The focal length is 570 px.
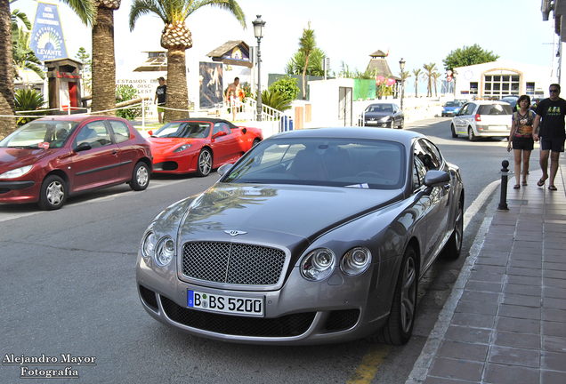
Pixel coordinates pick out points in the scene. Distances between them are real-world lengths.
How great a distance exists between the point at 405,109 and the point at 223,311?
142 feet

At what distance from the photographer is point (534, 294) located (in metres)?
4.92

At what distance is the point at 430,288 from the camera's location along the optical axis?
533cm

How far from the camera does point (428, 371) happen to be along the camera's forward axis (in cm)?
347

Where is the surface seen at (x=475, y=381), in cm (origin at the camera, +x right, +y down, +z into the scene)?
(112, 111, 333)

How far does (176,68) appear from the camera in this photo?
22562 millimetres

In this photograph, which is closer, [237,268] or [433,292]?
[237,268]

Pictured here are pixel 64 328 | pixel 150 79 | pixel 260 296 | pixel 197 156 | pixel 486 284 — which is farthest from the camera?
pixel 150 79

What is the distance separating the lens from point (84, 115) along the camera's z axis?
36.3 ft

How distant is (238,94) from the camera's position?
2528 centimetres

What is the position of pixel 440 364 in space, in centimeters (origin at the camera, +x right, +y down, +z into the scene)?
(98, 107, 356)

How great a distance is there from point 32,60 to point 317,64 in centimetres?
2621

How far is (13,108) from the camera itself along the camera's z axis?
15562mm

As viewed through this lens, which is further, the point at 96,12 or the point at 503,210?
the point at 96,12

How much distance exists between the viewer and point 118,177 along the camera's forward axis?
11047mm

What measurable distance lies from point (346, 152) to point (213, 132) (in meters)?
9.60

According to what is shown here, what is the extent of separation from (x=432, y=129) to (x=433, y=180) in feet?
98.9

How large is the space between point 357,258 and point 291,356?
0.83 m

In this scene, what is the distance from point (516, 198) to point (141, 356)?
25.7ft

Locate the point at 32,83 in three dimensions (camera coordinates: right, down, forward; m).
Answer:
(-16.16, -7.03, 36.84)

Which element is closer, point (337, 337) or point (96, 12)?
point (337, 337)

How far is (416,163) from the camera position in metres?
5.02

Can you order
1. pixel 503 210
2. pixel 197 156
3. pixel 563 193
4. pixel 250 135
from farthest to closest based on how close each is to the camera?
pixel 250 135
pixel 197 156
pixel 563 193
pixel 503 210
